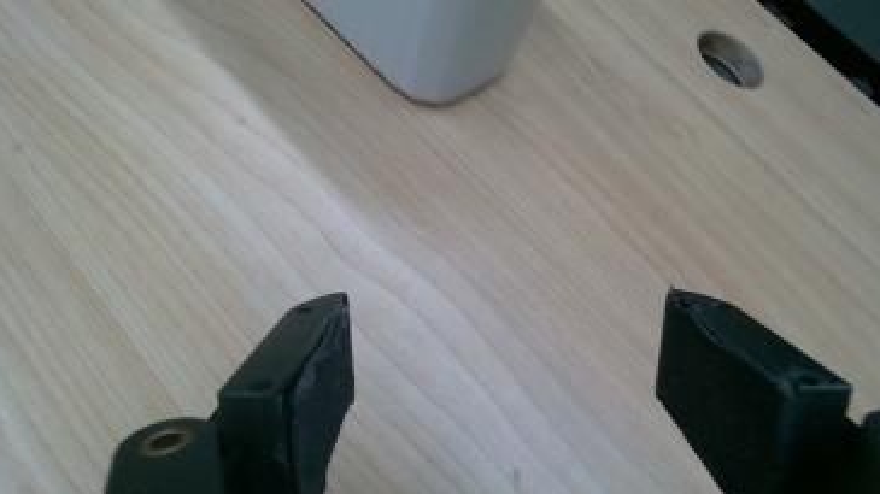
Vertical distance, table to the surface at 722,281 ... 0 mm.
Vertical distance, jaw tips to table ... 73 mm.
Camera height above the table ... 169 mm.
